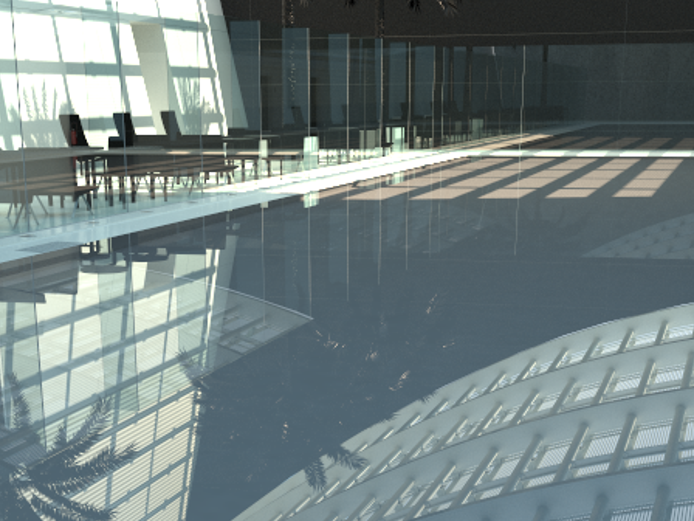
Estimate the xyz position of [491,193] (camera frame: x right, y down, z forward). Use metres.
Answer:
(2.37, -1.04, 23.23)

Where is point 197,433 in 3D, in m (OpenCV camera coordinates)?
(-0.72, 0.82, 6.55)

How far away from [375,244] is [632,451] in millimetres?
9229

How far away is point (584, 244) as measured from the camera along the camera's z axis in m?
15.2

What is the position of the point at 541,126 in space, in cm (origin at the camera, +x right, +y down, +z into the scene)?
(521, -343, 3853)

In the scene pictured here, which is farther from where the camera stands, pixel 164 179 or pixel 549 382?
pixel 164 179

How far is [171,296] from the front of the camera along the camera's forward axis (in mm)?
11272

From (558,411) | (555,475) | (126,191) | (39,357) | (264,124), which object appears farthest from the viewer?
(264,124)

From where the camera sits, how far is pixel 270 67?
81.6 feet

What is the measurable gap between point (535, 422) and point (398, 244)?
858 cm

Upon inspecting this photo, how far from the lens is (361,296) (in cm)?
1123

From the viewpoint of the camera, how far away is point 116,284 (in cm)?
1206

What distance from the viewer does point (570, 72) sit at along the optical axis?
38197mm

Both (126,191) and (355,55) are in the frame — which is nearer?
(126,191)

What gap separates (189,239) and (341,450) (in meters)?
9.91

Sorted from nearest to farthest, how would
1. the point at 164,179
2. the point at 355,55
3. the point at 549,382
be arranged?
the point at 549,382, the point at 164,179, the point at 355,55

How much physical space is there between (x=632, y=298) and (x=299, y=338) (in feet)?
10.4

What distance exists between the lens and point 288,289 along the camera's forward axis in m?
11.7

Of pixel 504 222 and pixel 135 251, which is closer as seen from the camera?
pixel 135 251

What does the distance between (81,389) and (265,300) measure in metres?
3.61

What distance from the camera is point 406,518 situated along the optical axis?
16.9 feet

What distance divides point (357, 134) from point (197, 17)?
30.9ft

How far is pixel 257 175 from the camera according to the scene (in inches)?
958
